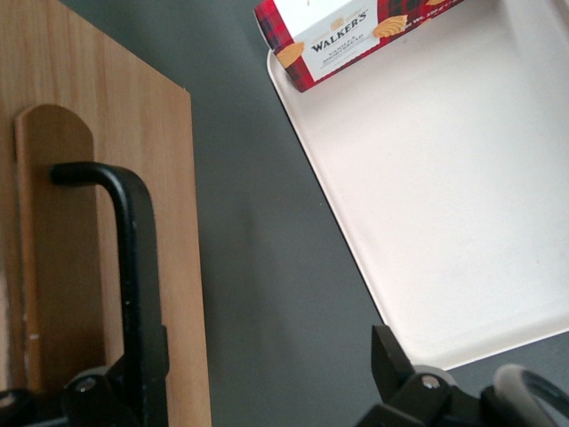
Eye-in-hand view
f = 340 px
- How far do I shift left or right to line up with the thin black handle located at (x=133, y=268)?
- 40 mm to the left.
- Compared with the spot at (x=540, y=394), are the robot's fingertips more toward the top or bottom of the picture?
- Top.
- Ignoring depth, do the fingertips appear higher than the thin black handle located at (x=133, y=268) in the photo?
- No.
